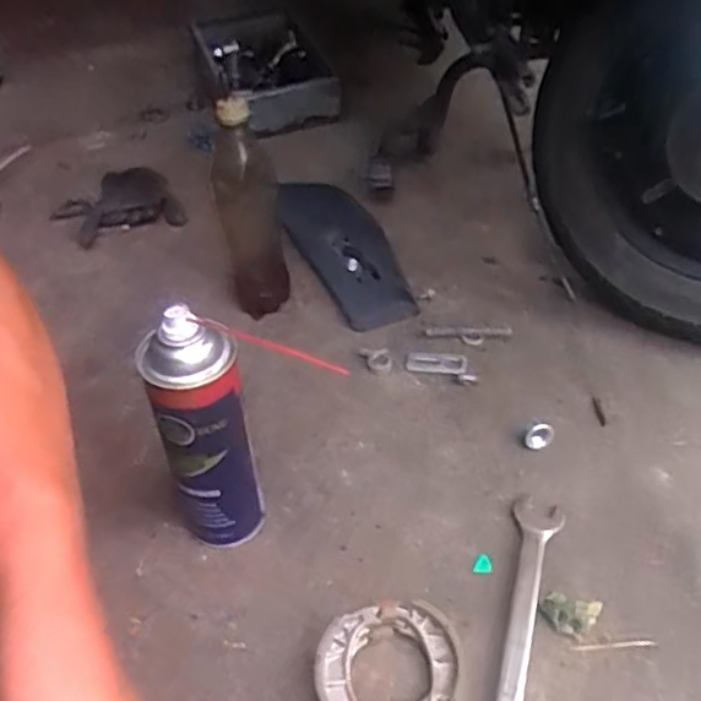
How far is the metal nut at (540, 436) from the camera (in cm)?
66.0
